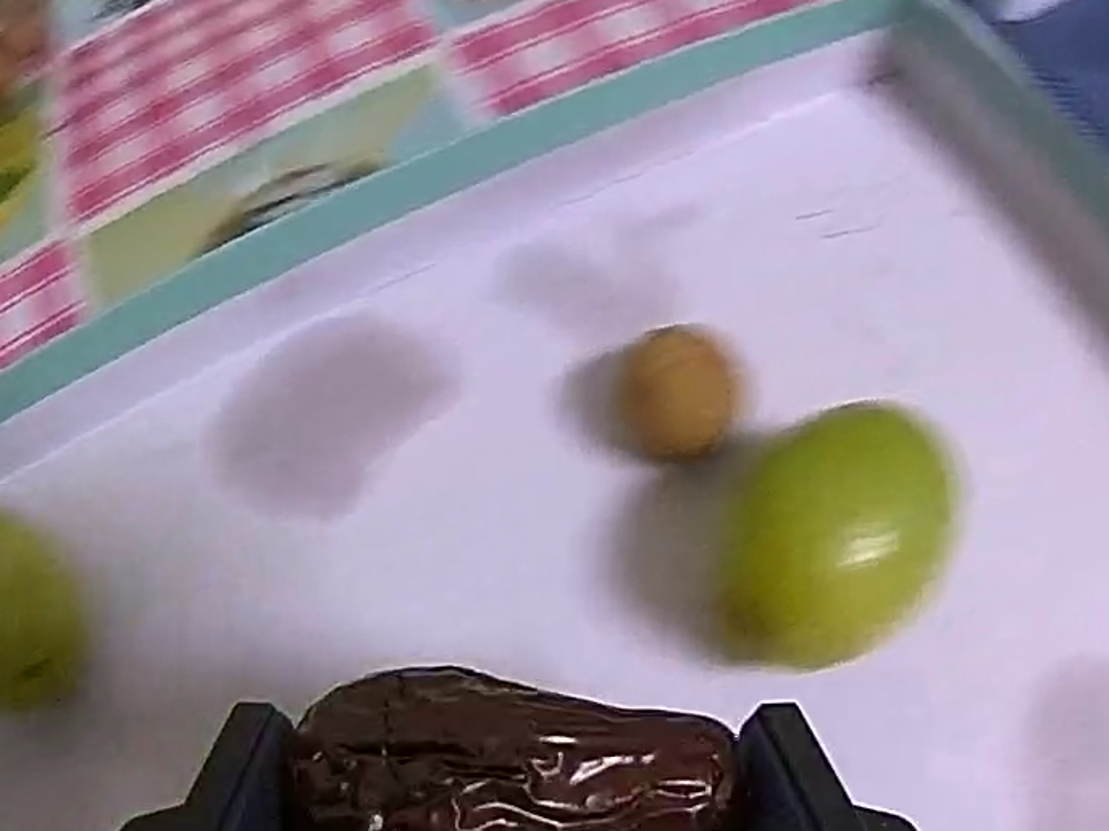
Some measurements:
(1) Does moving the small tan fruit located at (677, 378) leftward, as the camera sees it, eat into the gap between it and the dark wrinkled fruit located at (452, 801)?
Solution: Yes.
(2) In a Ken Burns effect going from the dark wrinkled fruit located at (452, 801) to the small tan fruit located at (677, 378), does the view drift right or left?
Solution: Right.
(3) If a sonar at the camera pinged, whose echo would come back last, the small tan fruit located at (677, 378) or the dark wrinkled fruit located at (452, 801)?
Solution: The small tan fruit.
